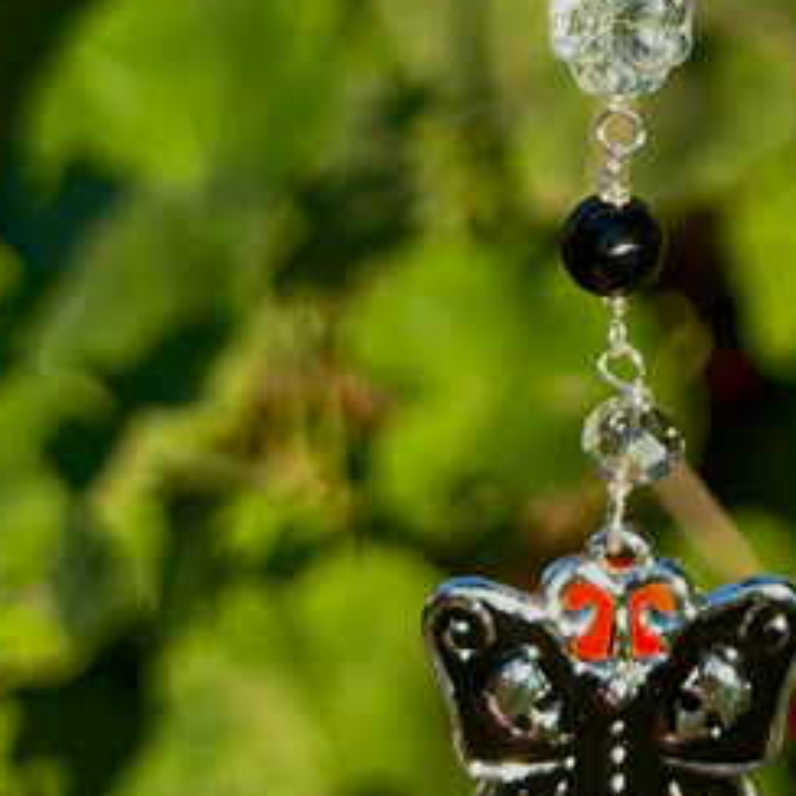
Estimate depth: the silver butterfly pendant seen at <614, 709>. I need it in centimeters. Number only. 19.5
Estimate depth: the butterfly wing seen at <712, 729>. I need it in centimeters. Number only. 19.6
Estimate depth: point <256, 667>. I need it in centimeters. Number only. 23.1
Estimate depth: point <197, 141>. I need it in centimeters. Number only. 23.6
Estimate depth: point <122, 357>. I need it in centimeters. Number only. 22.7
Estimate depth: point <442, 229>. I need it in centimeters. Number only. 24.0
